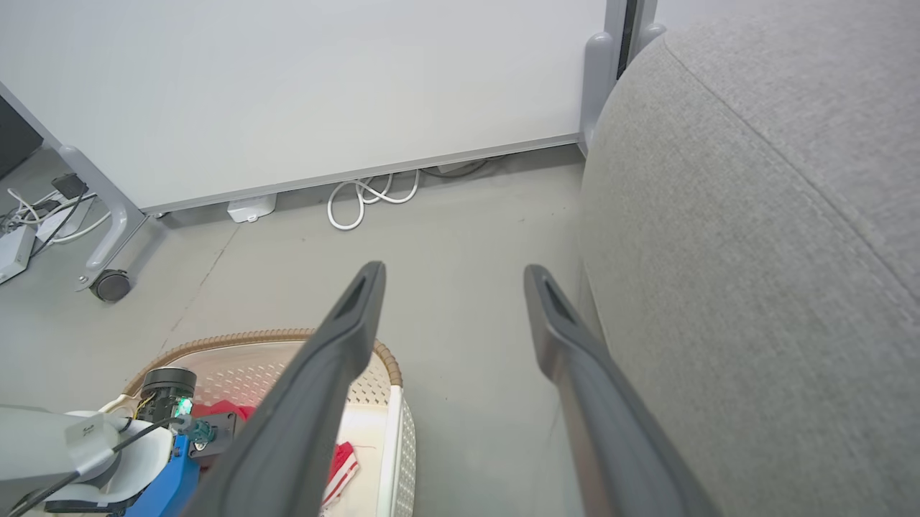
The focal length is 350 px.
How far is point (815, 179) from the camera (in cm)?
13.1
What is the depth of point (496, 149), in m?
0.653
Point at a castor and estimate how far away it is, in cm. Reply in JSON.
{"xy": [112, 284], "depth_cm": 65.0}
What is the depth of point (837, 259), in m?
0.115
